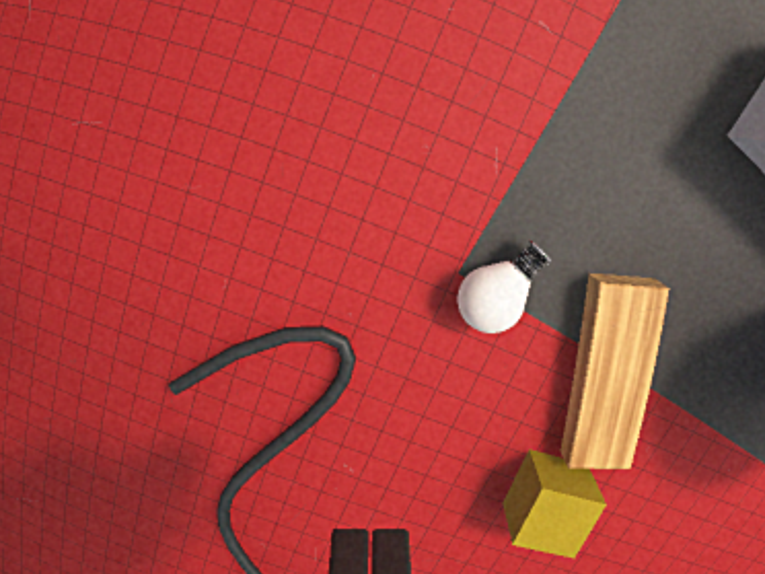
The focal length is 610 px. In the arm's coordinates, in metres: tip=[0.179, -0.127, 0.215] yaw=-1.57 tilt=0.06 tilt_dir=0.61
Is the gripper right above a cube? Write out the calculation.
Cube: pixel (552, 505)
Where the gripper would land: (382, 368)
Offset right in the picture ≈ 0.073 m
Offset up in the picture ≈ -0.047 m
Picture right, in the arm's axes = (cos(yaw), sin(yaw)) = (cos(-1.57), sin(-1.57)) = (0.001, -1.000)
Picture up, in the arm's axes = (-sin(yaw), cos(yaw)) = (1.000, 0.001)
Move = offset right × picture right + offset up × picture up = 0.073 × (0.001, -1.000) + (-0.047) × (1.000, 0.001) = (-0.047, -0.073) m
New position = tip + move = (0.179, -0.127) + (-0.047, -0.073) = (0.132, -0.200) m
Distance to move = √((-0.047)² + (-0.073)²) = 0.087 m
Lined up (within 0.02 m)? 0.087 ≥ 0.02, so no
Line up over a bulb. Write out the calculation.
Bulb: pixel (498, 291)
Where the gripper would land: (382, 368)
Offset right in the picture ≈ 0.042 m
Offset up in the picture ≈ 0.043 m
Picture right, in the arm's axes = (cos(yaw), sin(yaw)) = (cos(-1.57), sin(-1.57)) = (0.001, -1.000)
Picture up, in the arm's axes = (-sin(yaw), cos(yaw)) = (1.000, 0.001)
Move = offset right × picture right + offset up × picture up = 0.042 × (0.001, -1.000) + 0.043 × (1.000, 0.001) = (0.043, -0.042) m
New position = tip + move = (0.179, -0.127) + (0.043, -0.042) = (0.222, -0.169) m
Distance to move = √(0.043² + (-0.042)²) = 0.060 m
Already lined up (within 0.02 m)? 0.060 ≥ 0.02, so no
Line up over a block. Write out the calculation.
Block: pixel (613, 371)
Where the gripper would land: (382, 368)
Offset right in the picture ≈ 0.095 m
Offset up in the picture ≈ 0.009 m
Picture right, in the arm's axes = (cos(yaw), sin(yaw)) = (cos(-1.57), sin(-1.57)) = (0.001, -1.000)
Picture up, in the arm's axes = (-sin(yaw), cos(yaw)) = (1.000, 0.001)
Move = offset right × picture right + offset up × picture up = 0.095 × (0.001, -1.000) + 0.009 × (1.000, 0.001) = (0.009, -0.095) m
New position = tip + move = (0.179, -0.127) + (0.009, -0.095) = (0.188, -0.222) m
Distance to move = √(0.009² + (-0.095)²) = 0.095 m
Already lined up (within 0.02 m)? 0.095 ≥ 0.02, so no
